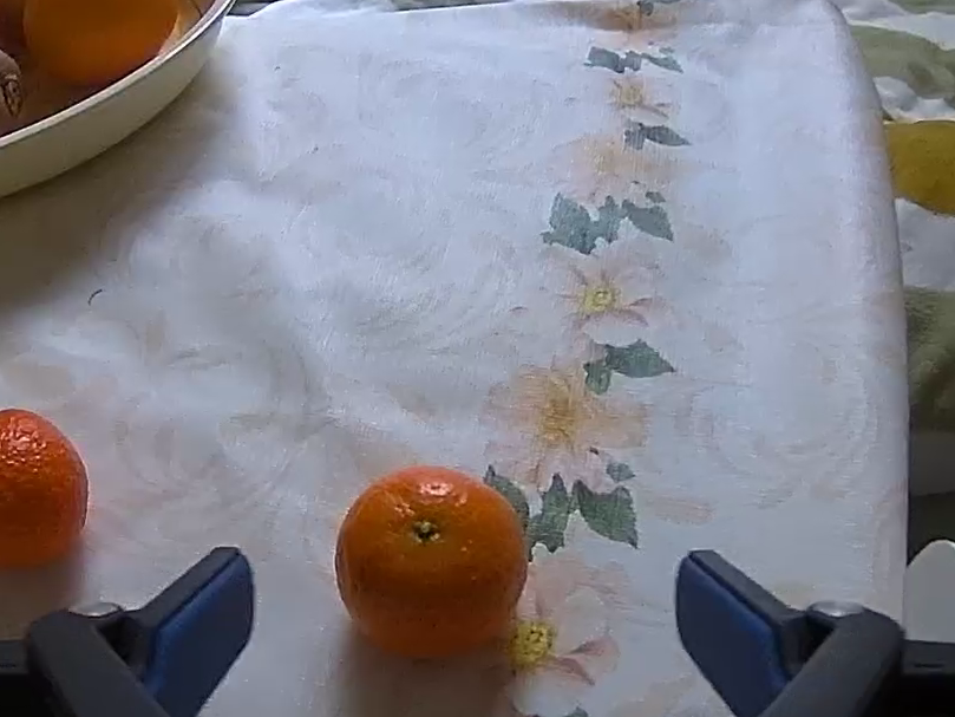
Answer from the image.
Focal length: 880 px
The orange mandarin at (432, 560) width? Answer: Something like 1.4 inches.
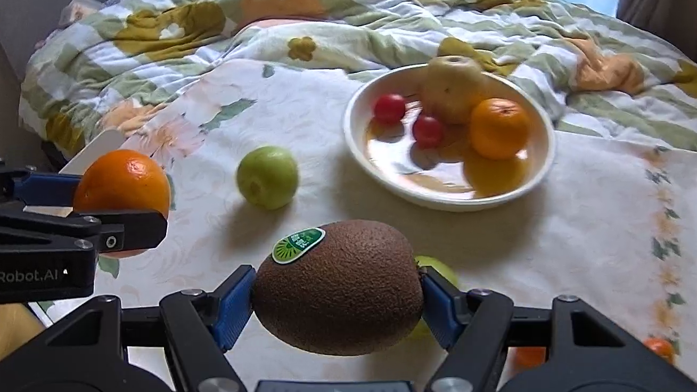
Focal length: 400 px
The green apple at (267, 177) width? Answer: Something like 2.0 inches.
